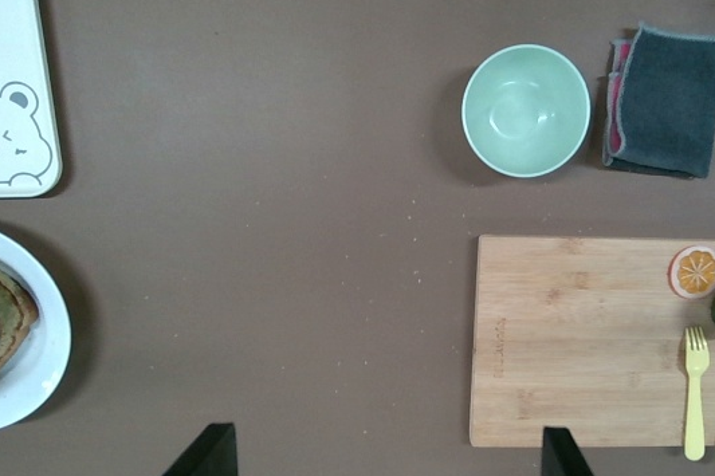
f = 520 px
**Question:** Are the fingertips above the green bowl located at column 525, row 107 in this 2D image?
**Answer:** no

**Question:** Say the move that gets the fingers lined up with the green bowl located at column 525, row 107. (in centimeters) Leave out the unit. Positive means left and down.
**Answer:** (-11.1, -16.0)

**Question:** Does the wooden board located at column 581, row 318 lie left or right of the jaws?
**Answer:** right

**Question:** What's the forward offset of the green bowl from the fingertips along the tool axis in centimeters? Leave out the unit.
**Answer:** 37.6

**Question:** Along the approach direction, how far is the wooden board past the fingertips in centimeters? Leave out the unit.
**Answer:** 38.9

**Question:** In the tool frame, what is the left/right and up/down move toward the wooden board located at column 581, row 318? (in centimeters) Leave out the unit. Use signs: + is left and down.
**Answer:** (-17.9, 5.9)

